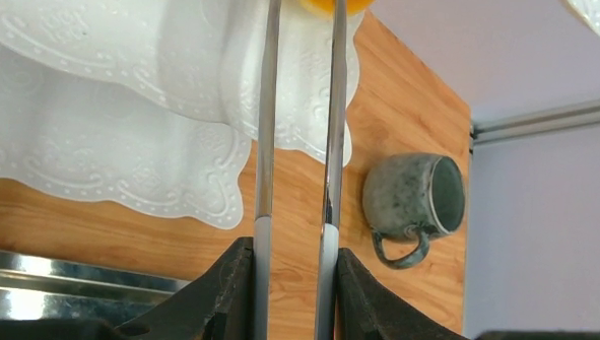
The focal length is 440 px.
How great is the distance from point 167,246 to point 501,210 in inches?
23.77

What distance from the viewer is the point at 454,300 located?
60.7cm

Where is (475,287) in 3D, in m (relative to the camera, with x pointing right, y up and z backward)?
(0.293, -0.197, -0.717)

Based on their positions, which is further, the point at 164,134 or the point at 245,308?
the point at 164,134

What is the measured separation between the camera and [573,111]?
0.68 m

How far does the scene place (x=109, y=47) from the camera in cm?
14.8

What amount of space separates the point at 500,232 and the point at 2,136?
0.70 metres

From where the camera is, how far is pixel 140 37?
15.5 centimetres

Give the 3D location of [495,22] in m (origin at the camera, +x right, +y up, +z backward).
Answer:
(0.234, 0.175, -0.535)

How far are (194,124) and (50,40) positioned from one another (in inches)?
7.40

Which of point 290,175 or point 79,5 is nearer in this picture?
point 79,5

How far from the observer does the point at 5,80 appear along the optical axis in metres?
0.24

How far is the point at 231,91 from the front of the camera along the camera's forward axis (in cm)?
18.1

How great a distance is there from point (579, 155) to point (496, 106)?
144mm

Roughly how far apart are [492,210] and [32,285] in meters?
0.69

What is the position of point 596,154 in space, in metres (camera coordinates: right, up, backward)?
(0.444, 0.022, -0.656)

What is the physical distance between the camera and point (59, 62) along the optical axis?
13.7 centimetres

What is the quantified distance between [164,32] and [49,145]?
0.446 ft

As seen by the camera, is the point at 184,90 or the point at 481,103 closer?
the point at 184,90

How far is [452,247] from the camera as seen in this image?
24.44 inches

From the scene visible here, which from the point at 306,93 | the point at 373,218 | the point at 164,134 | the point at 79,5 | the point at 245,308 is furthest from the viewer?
the point at 373,218

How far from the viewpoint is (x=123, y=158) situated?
28.1 cm

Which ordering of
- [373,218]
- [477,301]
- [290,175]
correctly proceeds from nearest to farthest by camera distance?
[290,175] < [373,218] < [477,301]
